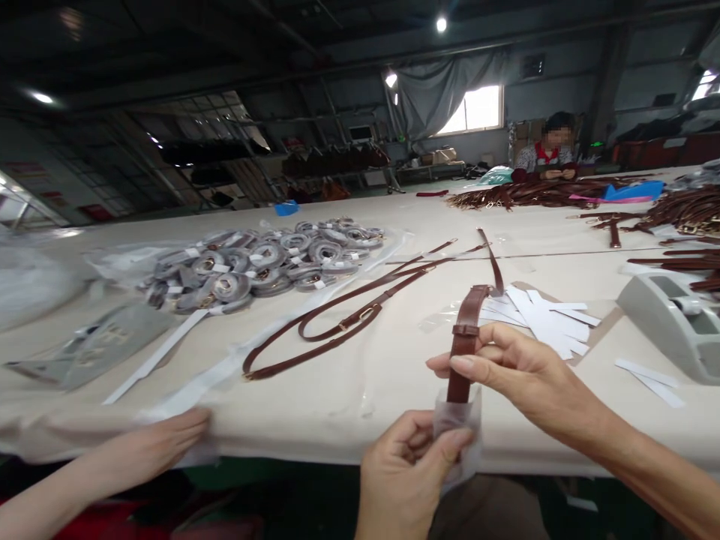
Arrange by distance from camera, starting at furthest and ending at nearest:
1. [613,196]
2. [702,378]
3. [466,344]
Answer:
[613,196] > [702,378] > [466,344]

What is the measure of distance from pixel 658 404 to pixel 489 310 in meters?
0.29

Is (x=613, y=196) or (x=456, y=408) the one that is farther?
(x=613, y=196)

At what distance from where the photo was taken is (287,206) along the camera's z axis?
79.38 inches

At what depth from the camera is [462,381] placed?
0.19 meters

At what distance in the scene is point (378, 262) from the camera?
808 mm

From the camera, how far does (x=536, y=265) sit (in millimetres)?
561

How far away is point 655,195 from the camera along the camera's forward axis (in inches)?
26.88

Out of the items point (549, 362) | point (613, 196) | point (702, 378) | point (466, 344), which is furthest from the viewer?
point (613, 196)

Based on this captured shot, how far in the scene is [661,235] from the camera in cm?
47.9

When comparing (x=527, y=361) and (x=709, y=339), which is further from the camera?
(x=709, y=339)

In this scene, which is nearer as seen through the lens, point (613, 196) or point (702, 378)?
point (702, 378)

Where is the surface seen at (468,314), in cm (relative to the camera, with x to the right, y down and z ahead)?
(10.0, 5.6, 20.9)

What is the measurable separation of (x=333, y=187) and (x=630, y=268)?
4067 mm

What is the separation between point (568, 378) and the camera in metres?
0.14

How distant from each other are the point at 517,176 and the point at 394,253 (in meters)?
1.39

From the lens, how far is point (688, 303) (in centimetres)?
24.3

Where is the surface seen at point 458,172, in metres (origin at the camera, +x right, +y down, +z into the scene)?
(2.309, -3.123, 5.301)

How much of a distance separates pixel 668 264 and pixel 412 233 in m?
0.81

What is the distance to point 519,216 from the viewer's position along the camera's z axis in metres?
0.92

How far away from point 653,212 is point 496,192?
0.67 m

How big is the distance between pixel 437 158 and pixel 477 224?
5227mm

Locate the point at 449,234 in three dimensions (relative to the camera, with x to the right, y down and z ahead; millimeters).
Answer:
(350, -185, 898)
